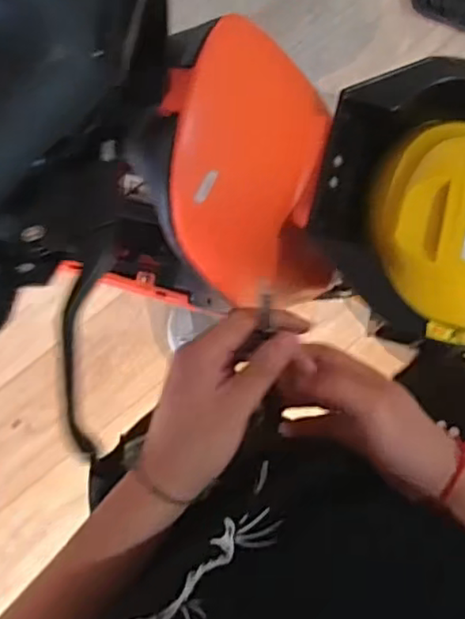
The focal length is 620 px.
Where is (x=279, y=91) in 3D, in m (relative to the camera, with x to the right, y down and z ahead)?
(0.046, -0.217, 0.585)

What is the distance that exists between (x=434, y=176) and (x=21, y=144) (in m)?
0.406

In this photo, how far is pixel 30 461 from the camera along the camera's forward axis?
1.442 m

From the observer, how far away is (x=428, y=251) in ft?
1.911

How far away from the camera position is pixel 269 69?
571 millimetres

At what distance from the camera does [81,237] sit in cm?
36.3

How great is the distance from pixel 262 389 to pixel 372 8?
1094 mm

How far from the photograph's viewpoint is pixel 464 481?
39.8cm

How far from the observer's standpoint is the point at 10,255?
347 mm

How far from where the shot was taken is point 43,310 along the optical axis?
4.568 feet

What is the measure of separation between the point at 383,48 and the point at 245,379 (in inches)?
42.91

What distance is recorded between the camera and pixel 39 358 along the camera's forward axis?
141.5cm

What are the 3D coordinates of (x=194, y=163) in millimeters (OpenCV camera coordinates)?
(-32, -125, 519)

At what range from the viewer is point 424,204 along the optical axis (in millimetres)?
588

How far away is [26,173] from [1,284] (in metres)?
0.060

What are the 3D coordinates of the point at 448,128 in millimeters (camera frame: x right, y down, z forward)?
(227, -189, 604)
